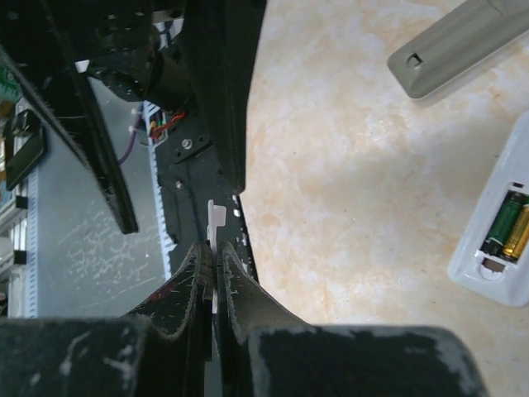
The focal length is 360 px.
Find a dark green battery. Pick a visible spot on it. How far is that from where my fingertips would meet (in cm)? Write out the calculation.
Where the fingertips would meet: pixel (214, 250), depth ~ 14.9 cm
Dark green battery: pixel (507, 215), depth ~ 23.7 cm
Ahead = object depth - fingertip depth = 23.7 - 14.9 = 8.8 cm
Right of the fingertips ~ 19.4 cm
Down from the fingertips ~ -1.1 cm
Distance = sqrt(ahead**2 + right**2 + down**2) = sqrt(8.8**2 + 19.4**2 + (-1.1)**2) = 21.3 cm
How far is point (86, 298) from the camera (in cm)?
55.7
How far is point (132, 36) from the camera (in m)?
0.152
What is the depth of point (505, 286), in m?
0.230
